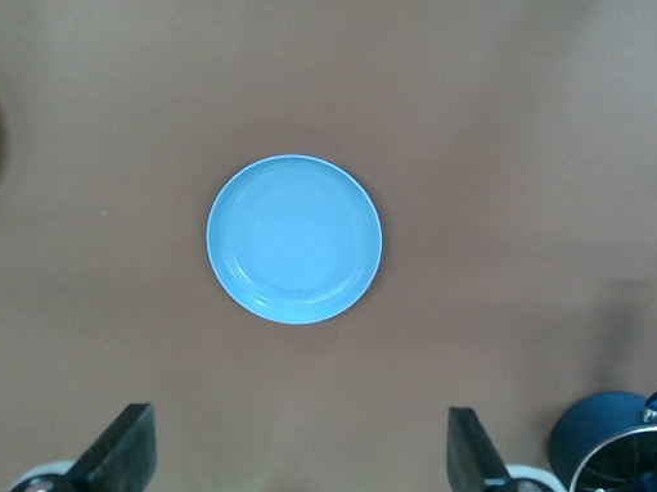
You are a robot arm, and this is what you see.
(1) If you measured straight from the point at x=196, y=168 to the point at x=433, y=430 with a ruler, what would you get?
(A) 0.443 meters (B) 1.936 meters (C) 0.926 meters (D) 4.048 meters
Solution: A
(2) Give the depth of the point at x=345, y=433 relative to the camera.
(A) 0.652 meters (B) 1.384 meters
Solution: A
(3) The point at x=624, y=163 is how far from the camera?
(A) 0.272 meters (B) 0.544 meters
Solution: B
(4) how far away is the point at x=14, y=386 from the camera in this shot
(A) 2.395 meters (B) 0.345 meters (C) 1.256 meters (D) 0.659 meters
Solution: D
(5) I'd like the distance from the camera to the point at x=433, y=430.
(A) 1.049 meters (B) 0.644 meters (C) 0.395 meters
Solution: B
